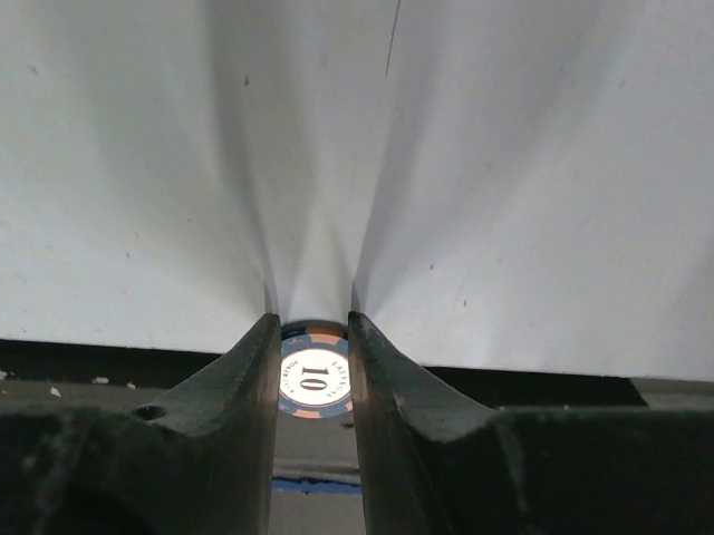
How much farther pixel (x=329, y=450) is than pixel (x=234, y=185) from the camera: 71 millimetres.
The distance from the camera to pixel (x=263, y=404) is 93 millimetres.
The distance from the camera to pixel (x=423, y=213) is 127 millimetres.
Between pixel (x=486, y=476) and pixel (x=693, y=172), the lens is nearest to pixel (x=486, y=476).
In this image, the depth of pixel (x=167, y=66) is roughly 100 millimetres.
